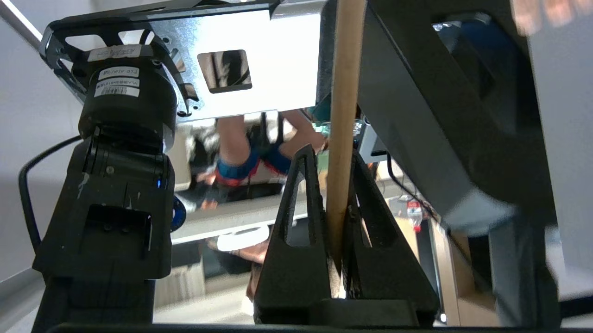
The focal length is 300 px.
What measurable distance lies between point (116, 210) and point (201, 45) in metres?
0.179

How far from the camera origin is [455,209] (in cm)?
22.1

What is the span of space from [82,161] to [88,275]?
96 mm

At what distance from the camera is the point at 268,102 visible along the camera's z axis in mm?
375

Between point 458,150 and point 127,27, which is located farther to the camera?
point 127,27

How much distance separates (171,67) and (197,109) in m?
0.064

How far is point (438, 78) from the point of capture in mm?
227

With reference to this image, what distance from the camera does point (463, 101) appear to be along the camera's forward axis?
217mm

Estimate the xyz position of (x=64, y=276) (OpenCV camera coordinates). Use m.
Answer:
(-0.176, 0.081, 0.228)

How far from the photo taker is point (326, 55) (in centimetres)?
32.9

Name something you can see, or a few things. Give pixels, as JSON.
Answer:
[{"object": "single light wooden chopstick", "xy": [342, 114]}]

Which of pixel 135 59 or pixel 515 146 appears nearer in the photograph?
pixel 515 146

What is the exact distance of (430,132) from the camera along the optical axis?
225mm

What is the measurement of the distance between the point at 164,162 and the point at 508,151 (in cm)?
27.9

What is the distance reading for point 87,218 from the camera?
0.818 ft

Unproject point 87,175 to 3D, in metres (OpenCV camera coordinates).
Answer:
(-0.176, 0.004, 0.254)

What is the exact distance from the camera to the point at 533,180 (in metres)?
0.197

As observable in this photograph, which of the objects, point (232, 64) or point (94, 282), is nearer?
point (94, 282)
